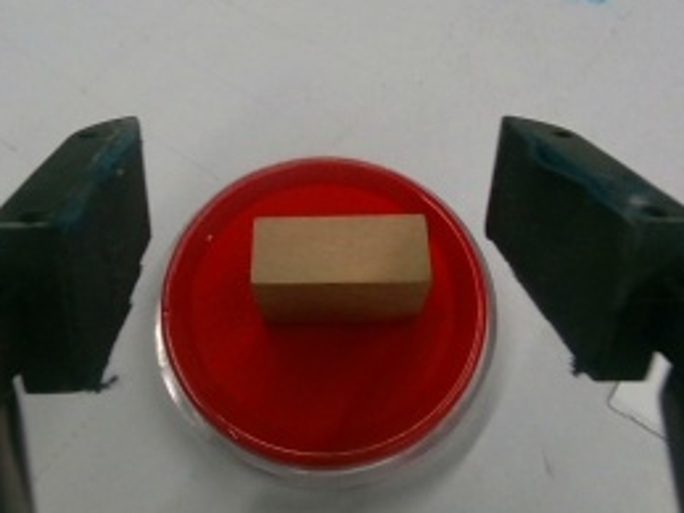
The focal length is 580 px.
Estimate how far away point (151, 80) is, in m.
0.194
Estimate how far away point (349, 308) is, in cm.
12.3
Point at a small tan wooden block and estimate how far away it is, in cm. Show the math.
Position in the image: (339, 268)
Endpoints: (252, 268), (429, 268)
Span in pixels = 429 - 252 = 177 px
Actual span ≈ 3.5 cm
Distance from the camera = focal length · actual span / span in pixels = 580 · 3.5 / 177 = 11.5 cm
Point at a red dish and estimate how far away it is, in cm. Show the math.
Position in the image: (326, 397)
Endpoints: (162, 314), (487, 314)
Span in pixels = 487 - 162 = 325 px
Actual span ≈ 7.5 cm
Distance from the camera = focal length · actual span / span in pixels = 580 · 7.5 / 325 = 13.4 cm
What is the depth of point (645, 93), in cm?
17.7
